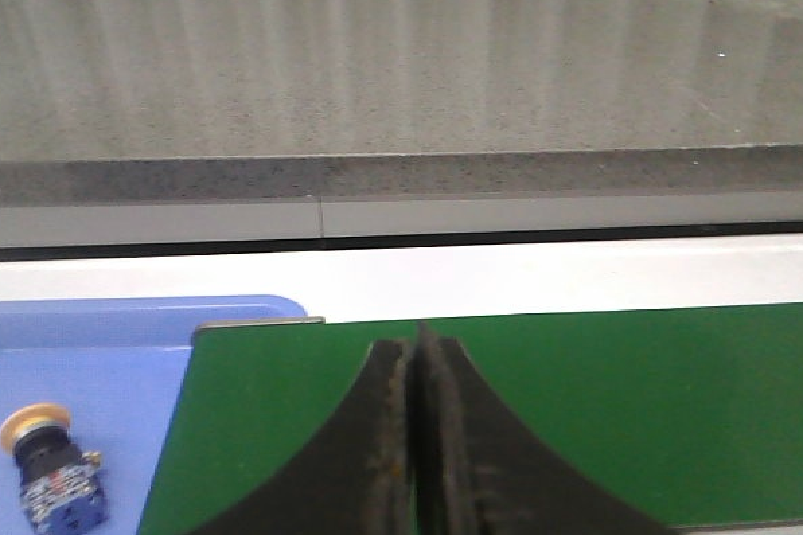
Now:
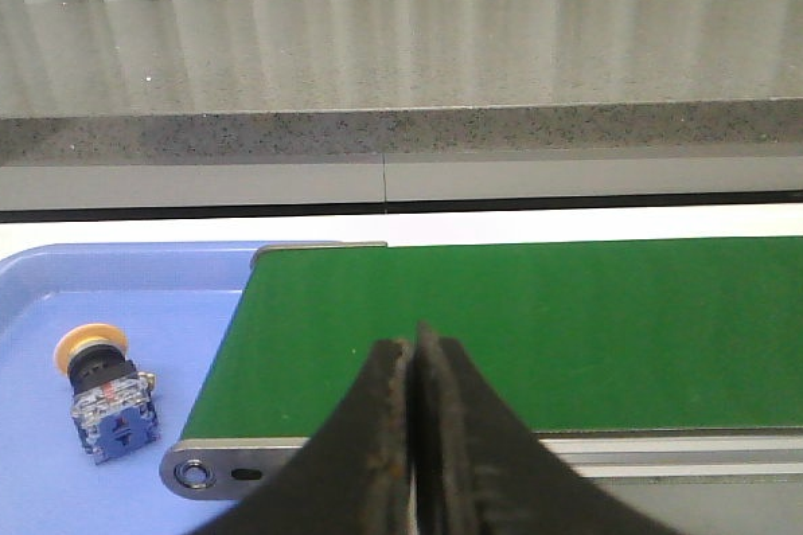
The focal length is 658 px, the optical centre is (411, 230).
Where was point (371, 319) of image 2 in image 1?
[310, 409]
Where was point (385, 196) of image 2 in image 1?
[322, 233]
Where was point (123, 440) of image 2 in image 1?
[73, 525]
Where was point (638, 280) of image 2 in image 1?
[553, 358]
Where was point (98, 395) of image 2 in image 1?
[46, 486]
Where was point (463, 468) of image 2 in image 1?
on the gripper
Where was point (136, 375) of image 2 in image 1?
[82, 460]
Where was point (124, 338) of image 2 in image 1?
[67, 415]
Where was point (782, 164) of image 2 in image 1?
[689, 201]
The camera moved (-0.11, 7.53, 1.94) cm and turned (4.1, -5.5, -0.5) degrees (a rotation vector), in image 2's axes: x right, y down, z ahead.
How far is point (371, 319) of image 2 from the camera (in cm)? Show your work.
Same point in image 1: (310, 409)
Lens distortion: small
Corrected for the turn = (310, 409) rotated by (-4.1, 5.5, 0.5) degrees = (371, 458)
Parallax in y = 458 - 319 = 139 px
Pixels from centre = 458 - 230 = 228 px
Depth = (focal length * move down - pixels from centre * move ahead) / parallax = (658 * 7.53 - 228 * 1.94) / 139 = (4954.74 - 442.32) / 139 = 4512.42 / 139 = 32.5 cm
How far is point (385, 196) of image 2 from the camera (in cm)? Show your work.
Same point in image 1: (322, 233)
Lens distortion: small
Corrected for the turn = (322, 233) rotated by (-4.1, 5.5, 0.5) degrees = (385, 279)
Parallax in y = 279 - 196 = 83 px
Pixels from centre = 279 - 230 = 49 px
Depth = (focal length * move down - pixels from centre * move ahead) / parallax = (658 * 7.53 - 49 * 1.94) / 83 = (4954.74 - 95.06) / 83 = 4859.68 / 83 = 58.6 cm
